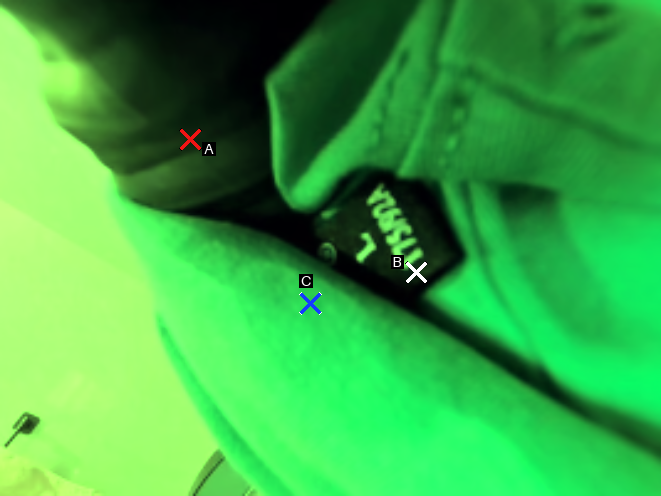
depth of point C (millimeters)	72
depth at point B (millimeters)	78
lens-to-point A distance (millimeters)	77
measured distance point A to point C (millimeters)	44
